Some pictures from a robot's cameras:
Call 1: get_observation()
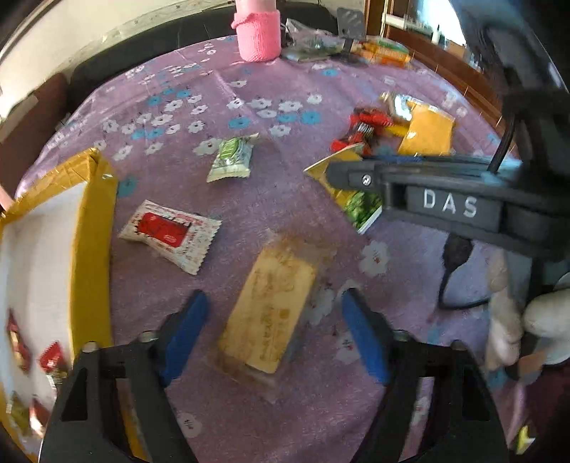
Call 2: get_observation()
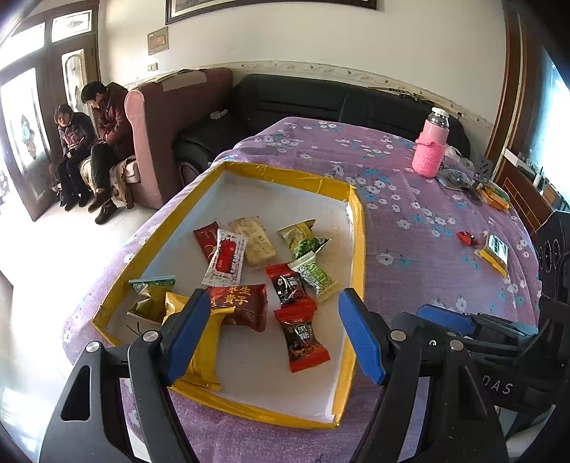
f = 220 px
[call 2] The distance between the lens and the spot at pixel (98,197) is 1238mm.
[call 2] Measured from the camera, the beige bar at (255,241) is 268mm away.
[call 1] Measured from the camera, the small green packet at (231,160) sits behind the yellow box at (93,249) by 42mm.
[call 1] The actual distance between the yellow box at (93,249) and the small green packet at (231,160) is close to 119mm.
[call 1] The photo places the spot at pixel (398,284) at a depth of 123mm.
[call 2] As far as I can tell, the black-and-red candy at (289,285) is 220mm from the camera.
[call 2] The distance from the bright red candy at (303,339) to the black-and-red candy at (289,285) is 59mm.
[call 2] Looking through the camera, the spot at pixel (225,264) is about 230mm away.
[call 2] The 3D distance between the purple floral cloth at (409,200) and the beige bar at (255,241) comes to 319mm.
